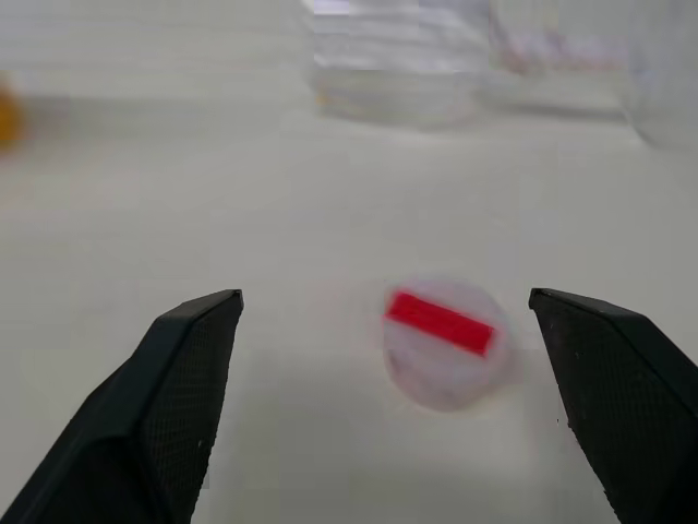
Q: For this photo, is the spot at pixel <624, 500> or the cap at <447, 342> closer to the camera?
A: Looks like the spot at pixel <624, 500>.
Q: camera to the spot at pixel <438, 287> distance pls
Use meters. Roughly is fine.
A: About 0.16 metres.
Q: What is the distance between the camera and the spot at pixel <677, 479>? Use meters. Roughly is fine.
A: That's 0.06 metres.
